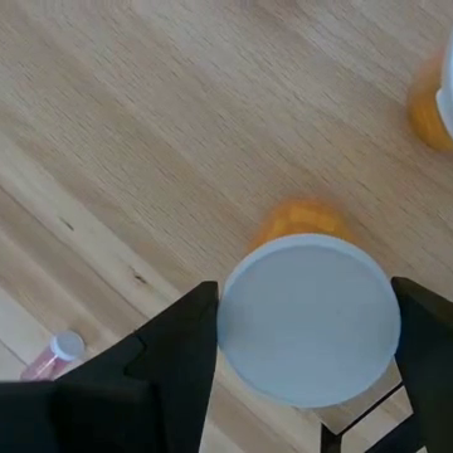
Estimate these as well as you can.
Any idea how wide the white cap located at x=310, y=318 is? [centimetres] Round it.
Around 4 centimetres.
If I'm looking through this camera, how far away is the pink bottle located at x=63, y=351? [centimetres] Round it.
Around 34 centimetres.
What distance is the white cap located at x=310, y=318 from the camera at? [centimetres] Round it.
Around 9 centimetres.
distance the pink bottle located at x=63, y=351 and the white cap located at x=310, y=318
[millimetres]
Around 316 millimetres.
